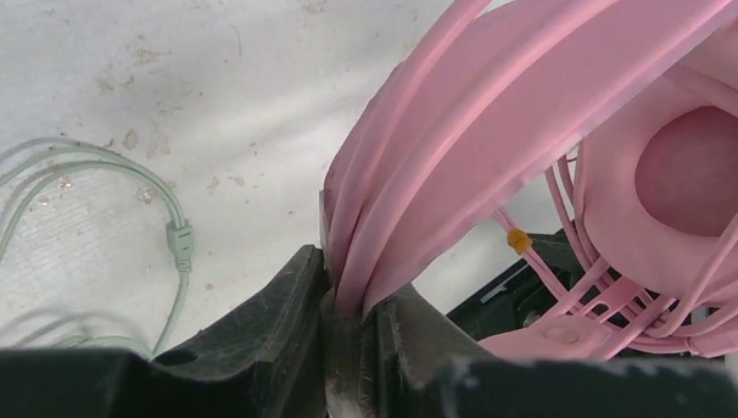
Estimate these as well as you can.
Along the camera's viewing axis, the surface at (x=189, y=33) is 0.289 meters out.
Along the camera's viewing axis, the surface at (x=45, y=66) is 0.252 meters out.
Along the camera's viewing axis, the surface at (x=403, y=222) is 0.106 meters out.
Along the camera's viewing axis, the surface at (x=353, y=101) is 0.370 meters out.
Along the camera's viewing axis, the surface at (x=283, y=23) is 0.321 meters out.
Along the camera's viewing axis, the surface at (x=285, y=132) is 0.343 meters out.
